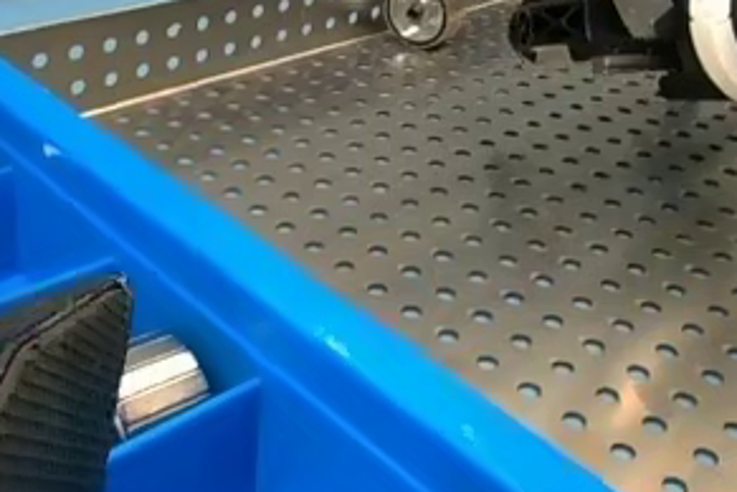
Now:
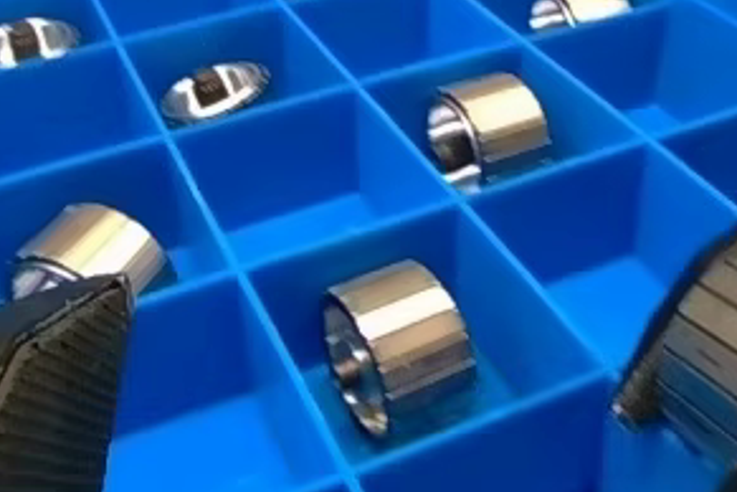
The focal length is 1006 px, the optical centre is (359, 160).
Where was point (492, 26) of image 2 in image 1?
out of view
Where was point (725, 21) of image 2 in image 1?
[331, 423]
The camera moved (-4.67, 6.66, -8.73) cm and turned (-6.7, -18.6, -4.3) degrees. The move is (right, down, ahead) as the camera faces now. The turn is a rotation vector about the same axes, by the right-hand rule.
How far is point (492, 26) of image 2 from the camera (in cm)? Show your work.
Match in image 1: out of view, so can't triangulate
Depth by eye ≈ 28.9 cm
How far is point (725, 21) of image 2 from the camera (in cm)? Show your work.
Match in image 1: (331, 423)
Lens distortion: small
With the camera's turn undone = (331, 423) rotated by (6.7, 18.6, 4.3) degrees = (647, 318)
Shift in y = 318 − 21 = 297 px
Pixels from centre = 318 − 160 = 158 px
Depth = (focal length × move down − pixels from centre × move ahead) / shift = (1006 × 6.66 − 158 × (-8.73)) / 297 = (6699.96 − (-1379.34)) / 297 = 8079.3 / 297 = 27.2 cm
